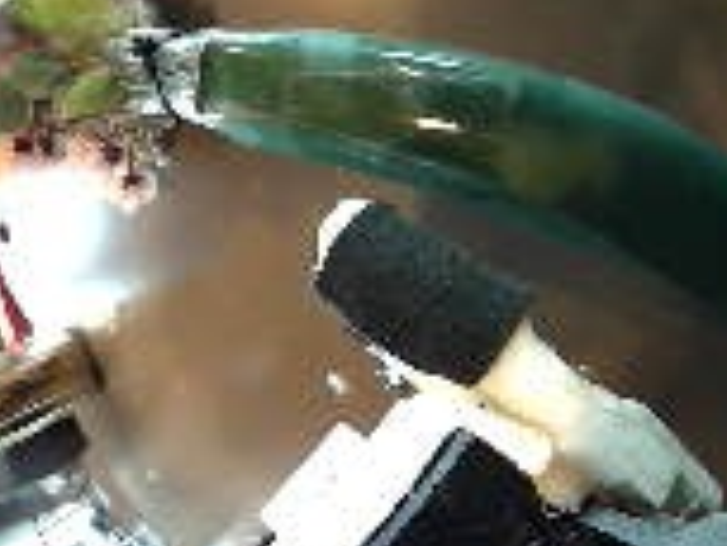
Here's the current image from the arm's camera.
- Euclidean distance the surface at x=130, y=45 to the surface at x=292, y=329 (cm): 14.7
- the surface at x=420, y=73 distance from viewpoint (cm): 7.6
- the surface at x=130, y=45 distance from lens (cm): 9.0
